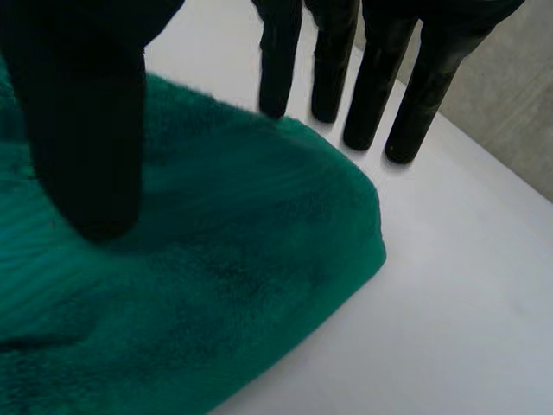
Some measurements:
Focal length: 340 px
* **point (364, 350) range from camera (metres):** 0.194
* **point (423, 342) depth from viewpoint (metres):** 0.212
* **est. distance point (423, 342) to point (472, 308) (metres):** 0.064
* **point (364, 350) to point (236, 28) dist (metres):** 0.477
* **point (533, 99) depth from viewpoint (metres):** 0.513
